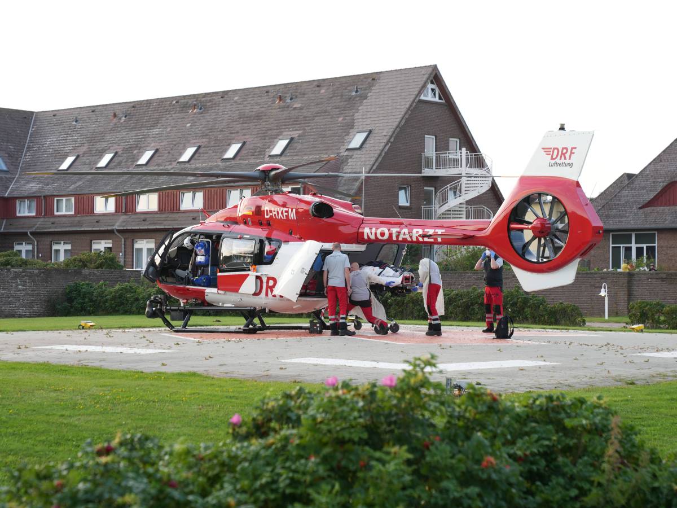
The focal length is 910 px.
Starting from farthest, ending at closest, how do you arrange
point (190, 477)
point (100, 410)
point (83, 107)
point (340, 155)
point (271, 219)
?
1. point (83, 107)
2. point (340, 155)
3. point (271, 219)
4. point (100, 410)
5. point (190, 477)

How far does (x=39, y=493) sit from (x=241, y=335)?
18196mm

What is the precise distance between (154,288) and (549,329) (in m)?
18.3

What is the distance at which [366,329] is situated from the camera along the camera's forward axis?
23859 mm

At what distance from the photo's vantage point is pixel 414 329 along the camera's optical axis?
24344 millimetres

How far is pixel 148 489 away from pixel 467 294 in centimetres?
2725

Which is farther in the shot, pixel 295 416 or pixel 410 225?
pixel 410 225

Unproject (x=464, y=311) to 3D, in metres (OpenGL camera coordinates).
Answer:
(4.23, -1.94, -30.44)

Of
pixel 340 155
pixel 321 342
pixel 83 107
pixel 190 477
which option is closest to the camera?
pixel 190 477

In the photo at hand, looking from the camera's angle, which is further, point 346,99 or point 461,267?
point 346,99

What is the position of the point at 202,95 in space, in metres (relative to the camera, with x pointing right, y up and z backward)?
(-8.96, 10.44, -59.66)

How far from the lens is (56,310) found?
37.2 m

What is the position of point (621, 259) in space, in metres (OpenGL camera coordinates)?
(15.54, -0.29, -49.75)

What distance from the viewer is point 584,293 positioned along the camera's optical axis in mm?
34812

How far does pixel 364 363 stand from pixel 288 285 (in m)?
7.41

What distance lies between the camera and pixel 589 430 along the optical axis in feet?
16.4

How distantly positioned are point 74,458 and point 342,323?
14583 millimetres

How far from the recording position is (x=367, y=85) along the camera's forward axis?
53156 millimetres

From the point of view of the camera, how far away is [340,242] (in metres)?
22.0

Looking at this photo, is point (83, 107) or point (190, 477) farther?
point (83, 107)

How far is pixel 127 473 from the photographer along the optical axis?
374cm

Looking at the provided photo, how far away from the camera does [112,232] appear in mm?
55375

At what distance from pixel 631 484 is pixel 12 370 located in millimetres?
10297
